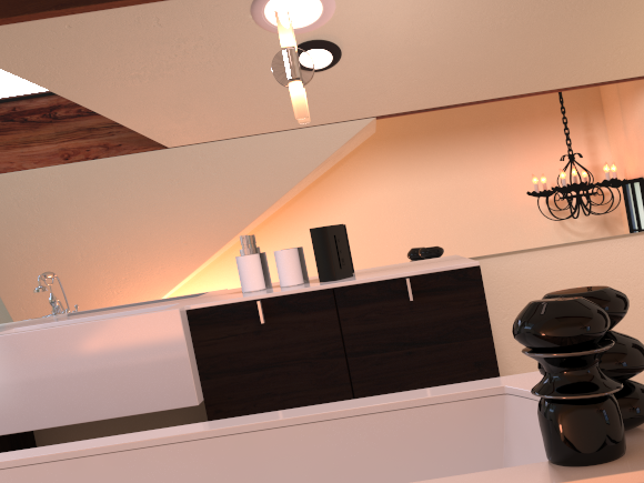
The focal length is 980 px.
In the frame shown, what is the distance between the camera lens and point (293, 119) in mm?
3085

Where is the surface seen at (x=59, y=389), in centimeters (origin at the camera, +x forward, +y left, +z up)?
(269, 71, -40)

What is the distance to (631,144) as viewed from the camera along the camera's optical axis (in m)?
3.03

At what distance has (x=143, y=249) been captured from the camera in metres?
3.11

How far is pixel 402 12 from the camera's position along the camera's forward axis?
121 inches

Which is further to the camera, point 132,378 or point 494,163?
point 494,163

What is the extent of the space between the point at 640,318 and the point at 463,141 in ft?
2.59

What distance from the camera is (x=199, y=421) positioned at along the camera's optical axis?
3132 millimetres

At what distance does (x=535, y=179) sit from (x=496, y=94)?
0.95 ft

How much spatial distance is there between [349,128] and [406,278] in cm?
60

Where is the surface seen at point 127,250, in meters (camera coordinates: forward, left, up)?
(3.11, 0.61, -0.03)

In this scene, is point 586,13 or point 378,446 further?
point 586,13

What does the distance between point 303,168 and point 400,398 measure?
1.34 metres

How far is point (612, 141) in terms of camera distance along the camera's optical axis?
3034mm

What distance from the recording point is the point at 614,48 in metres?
3.04

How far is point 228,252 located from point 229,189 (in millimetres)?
197

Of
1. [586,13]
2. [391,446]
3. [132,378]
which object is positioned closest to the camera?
[391,446]

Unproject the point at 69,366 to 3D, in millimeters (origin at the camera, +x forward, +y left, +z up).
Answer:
(2680, 677, -338)

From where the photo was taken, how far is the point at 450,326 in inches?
106

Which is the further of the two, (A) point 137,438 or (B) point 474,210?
(B) point 474,210

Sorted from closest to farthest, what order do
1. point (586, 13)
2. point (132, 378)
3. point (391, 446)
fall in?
point (391, 446) < point (132, 378) < point (586, 13)

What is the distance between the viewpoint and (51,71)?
10.2 feet
